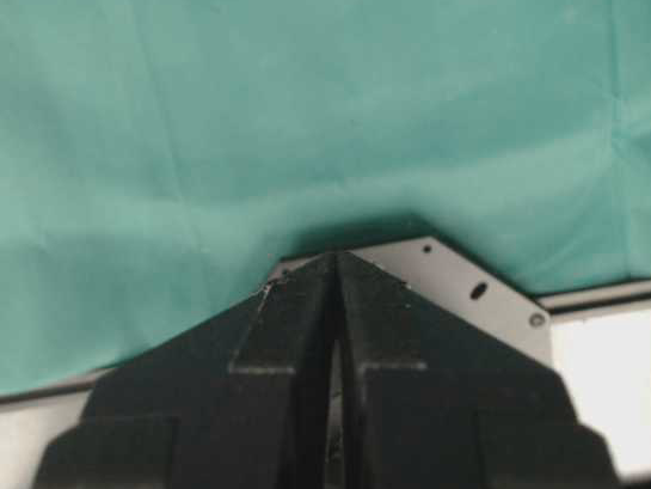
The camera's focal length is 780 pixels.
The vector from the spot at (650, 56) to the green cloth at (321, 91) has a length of 17.2 cm.
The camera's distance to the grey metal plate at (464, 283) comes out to 42.3 cm.
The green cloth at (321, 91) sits 41.1 cm from the camera.
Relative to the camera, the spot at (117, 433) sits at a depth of 8.4 cm.
